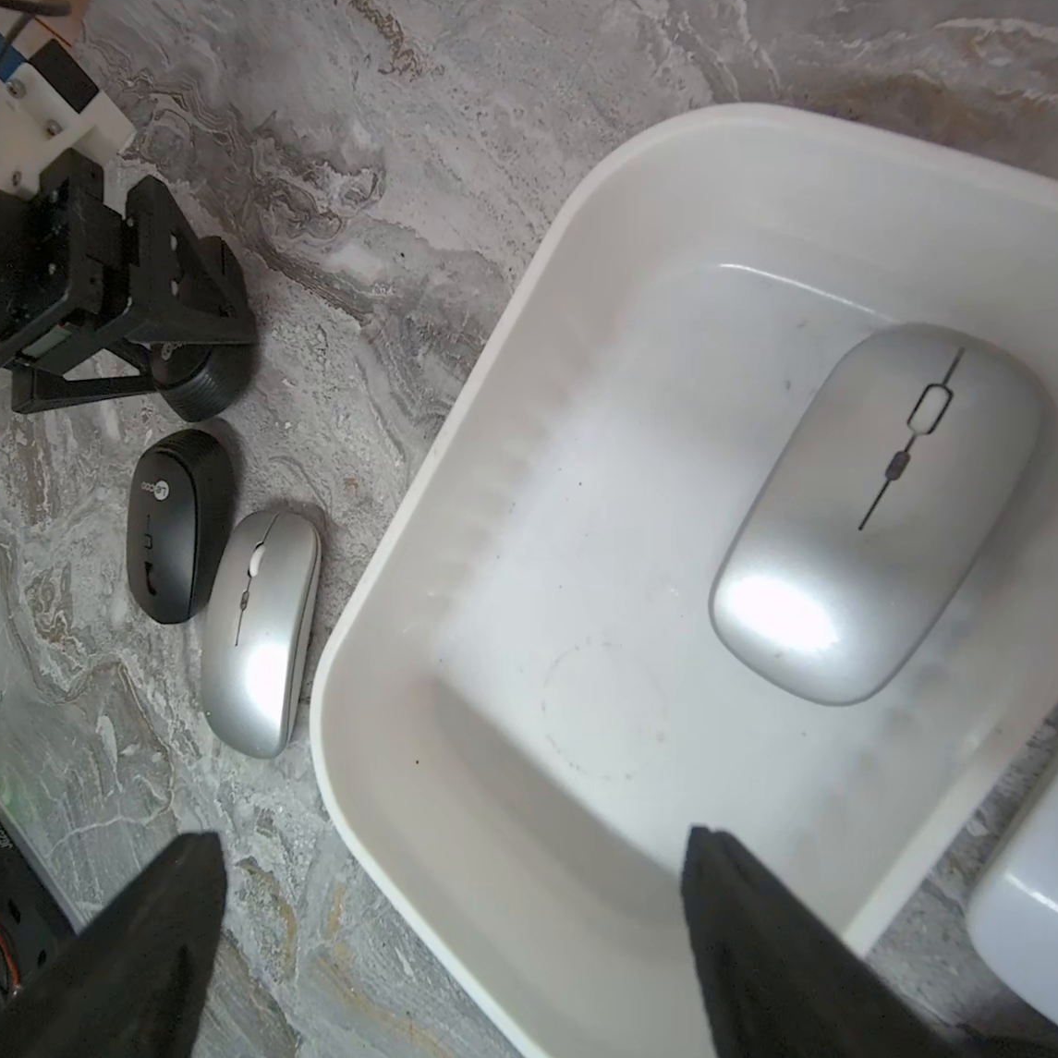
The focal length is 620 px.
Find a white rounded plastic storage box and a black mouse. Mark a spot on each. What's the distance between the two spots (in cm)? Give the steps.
White rounded plastic storage box: at (539, 720), depth: about 24.5 cm
Black mouse: at (182, 485), depth: about 31.2 cm
Gap across the image: about 19.2 cm
Depth gap = 31.2 - 24.5 = 6.7 cm
Total distance = sqrt(gap across the image^2 + depth gap^2) = sqrt(19.2^2 + 6.7^2) = 20.3 cm
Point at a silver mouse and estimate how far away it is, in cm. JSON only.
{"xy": [896, 474], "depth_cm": 18.3}
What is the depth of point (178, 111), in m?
0.390
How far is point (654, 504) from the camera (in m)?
0.234
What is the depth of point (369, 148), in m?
0.318
